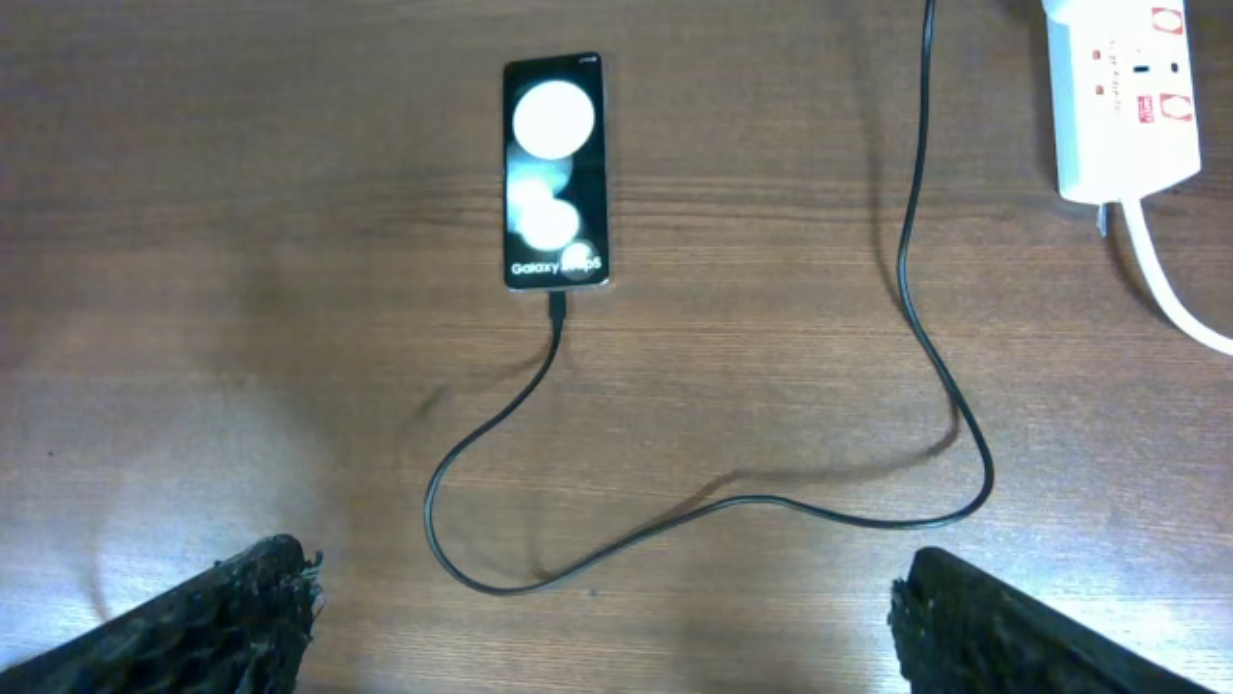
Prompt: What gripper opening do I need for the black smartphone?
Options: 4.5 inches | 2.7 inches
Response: 2.7 inches

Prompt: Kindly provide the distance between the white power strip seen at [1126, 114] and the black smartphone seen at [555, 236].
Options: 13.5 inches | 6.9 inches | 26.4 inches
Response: 13.5 inches

